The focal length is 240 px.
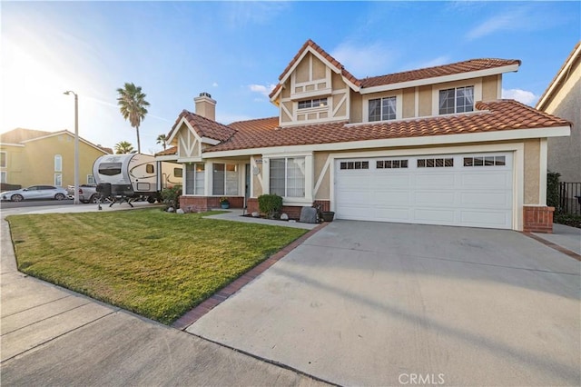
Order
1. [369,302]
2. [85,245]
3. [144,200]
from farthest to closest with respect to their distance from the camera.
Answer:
[144,200] → [85,245] → [369,302]

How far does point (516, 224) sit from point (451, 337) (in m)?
7.32

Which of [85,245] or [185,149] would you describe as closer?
[85,245]

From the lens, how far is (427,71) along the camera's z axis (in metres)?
11.7

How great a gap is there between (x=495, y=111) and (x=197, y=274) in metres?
10.9

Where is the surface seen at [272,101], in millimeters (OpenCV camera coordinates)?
(-966, -5030, 13219)

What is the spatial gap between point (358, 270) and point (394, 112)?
9365 mm

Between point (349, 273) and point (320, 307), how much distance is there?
125 cm

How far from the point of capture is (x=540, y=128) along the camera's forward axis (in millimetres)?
6859

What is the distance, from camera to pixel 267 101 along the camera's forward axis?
45.6 ft

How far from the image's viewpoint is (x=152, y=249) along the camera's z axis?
18.5 ft

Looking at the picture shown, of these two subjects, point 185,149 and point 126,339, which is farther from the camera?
point 185,149

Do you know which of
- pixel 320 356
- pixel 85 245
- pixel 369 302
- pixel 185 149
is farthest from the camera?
pixel 185 149

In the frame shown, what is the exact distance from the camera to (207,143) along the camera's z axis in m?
12.4

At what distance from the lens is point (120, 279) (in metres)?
3.97

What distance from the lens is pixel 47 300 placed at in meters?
3.43

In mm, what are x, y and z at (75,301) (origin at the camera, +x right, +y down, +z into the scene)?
(-3001, 1504, 3385)

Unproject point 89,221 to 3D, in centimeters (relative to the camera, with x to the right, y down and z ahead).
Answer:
(-808, 111, 973)

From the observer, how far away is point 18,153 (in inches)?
1070

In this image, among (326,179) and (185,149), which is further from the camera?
(185,149)

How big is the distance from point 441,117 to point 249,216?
8.90 metres

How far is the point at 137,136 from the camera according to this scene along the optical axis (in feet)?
97.3

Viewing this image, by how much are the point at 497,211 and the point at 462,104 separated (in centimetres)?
522
